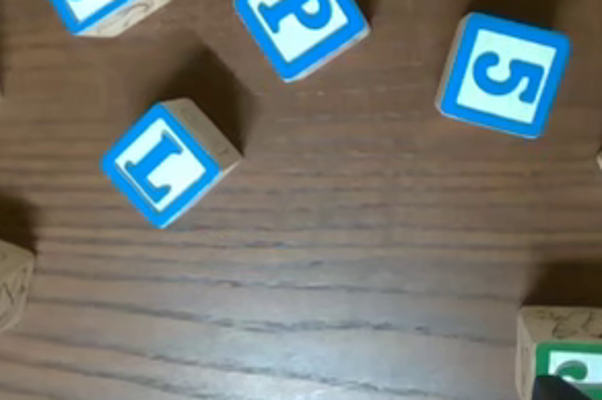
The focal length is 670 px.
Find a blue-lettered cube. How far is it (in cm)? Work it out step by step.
Location: (172, 159)
Opposite edges: (136, 124), (200, 194)
Size in pixels = sqrt((200 - 136)**2 + (194 - 124)**2) = 95 px
Actual size ~ 3.0 cm
Distance from the camera = focal length * actual size / size in pixels = 670 * 3.0 / 95 = 21.2 cm
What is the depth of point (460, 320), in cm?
23.9
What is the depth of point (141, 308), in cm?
25.9
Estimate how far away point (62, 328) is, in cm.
26.7
